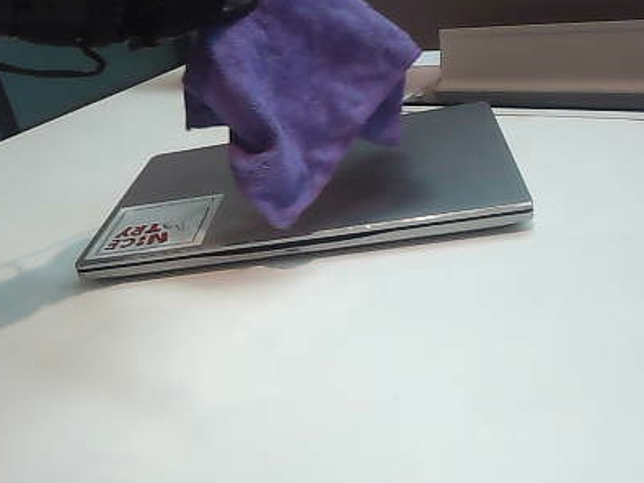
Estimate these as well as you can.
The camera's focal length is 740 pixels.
Prompt: Find the distance between the spot at pixel (183, 451) and the camera. (Unit: centimeters) Return JSON.
Response: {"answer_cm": 35.5}

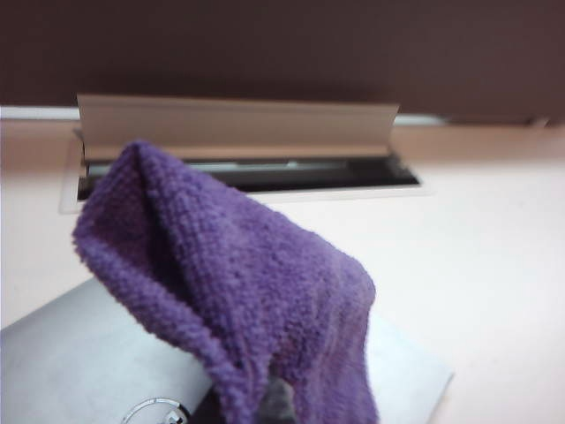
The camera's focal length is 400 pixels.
Prompt: Find the distance between the spot at pixel (295, 69) and the camera. (Unit: centimeters) Return JSON.
Response: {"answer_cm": 46.7}

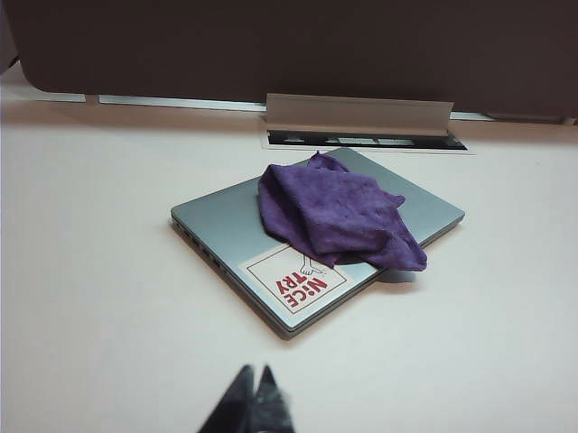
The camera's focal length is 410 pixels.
Prompt: Find the distance between the spot at pixel (547, 64) and the camera. (Unit: centimeters) Return JSON.
Response: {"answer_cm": 81.1}

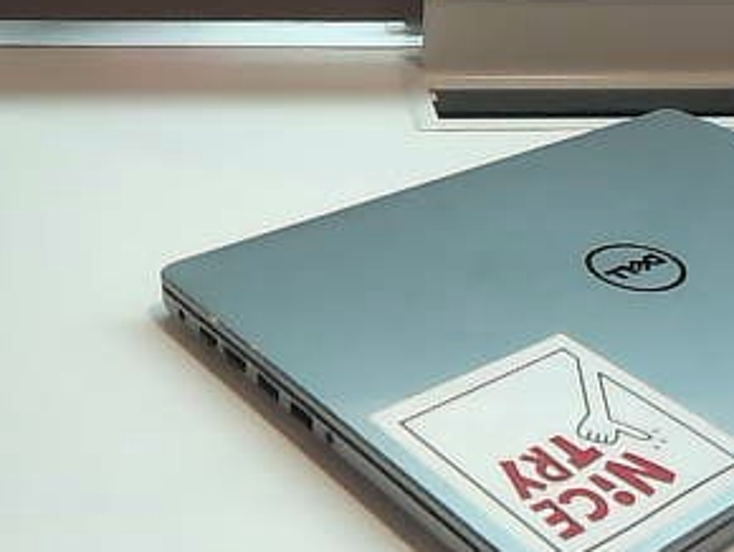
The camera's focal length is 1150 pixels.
Prompt: Find the distance between the spot at pixel (307, 393) and the camera. (Unit: centimeters) Return JSON.
Response: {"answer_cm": 39.0}

